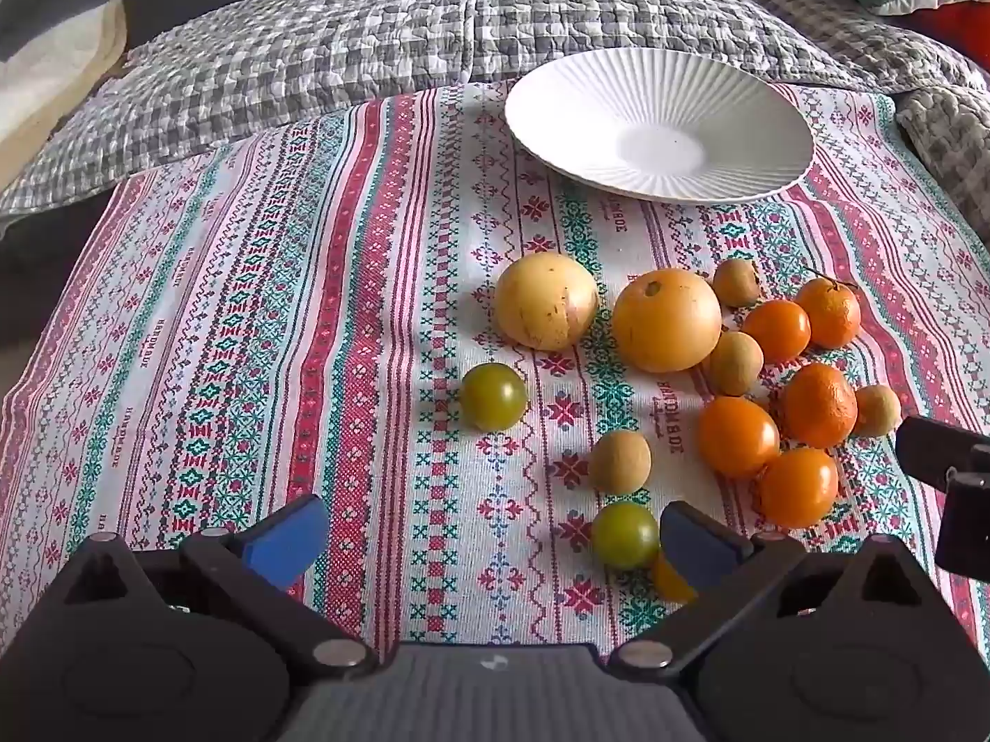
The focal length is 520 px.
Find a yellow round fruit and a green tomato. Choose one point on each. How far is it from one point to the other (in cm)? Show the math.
Yellow round fruit: at (545, 297), depth ≈ 23.0 cm
Green tomato: at (492, 394), depth ≈ 21.6 cm
Difference in the image plane ≈ 4.9 cm
Depth difference = 23.0 − 21.6 = 1.4 cm
Distance = √(difference in the image plane² + depth difference²) = √(4.9² + 1.4²) = 5.1 cm
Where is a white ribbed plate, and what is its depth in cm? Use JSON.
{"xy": [654, 124], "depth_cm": 34.2}
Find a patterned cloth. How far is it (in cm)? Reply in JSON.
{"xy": [271, 319], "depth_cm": 28.8}
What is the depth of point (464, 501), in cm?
21.1
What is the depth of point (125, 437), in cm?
25.5
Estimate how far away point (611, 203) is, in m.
0.296
